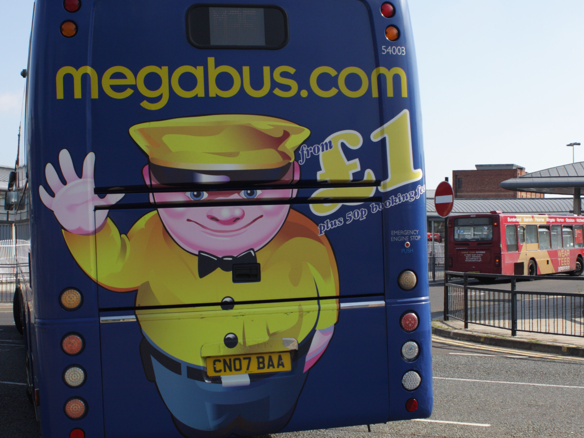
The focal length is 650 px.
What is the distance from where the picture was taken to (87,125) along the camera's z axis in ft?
12.7

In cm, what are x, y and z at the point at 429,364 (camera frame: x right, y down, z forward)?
(92, 97, 440)

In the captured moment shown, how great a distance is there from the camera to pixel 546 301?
456 inches

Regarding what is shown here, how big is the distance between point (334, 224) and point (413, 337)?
3.03 ft

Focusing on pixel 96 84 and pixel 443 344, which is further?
pixel 443 344

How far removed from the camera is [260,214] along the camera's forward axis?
4.05 metres

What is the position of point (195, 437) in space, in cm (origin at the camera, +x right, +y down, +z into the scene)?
(-58, 131, 395)

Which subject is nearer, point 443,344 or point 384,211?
point 384,211

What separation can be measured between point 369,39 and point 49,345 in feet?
9.06

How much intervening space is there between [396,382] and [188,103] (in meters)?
2.22

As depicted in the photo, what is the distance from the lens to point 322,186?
4140mm

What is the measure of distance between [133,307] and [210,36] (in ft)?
5.68

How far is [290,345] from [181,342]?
667 millimetres

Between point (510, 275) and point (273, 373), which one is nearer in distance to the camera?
point (273, 373)

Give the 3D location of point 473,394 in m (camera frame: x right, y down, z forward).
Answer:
(1.94, 1.88, 7.03)

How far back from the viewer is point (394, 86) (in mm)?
4308

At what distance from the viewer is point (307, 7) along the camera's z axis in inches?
166

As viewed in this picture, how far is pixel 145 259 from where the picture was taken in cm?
391

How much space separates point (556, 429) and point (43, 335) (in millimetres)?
4320

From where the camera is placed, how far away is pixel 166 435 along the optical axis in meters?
3.93

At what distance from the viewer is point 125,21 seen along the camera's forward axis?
398 centimetres
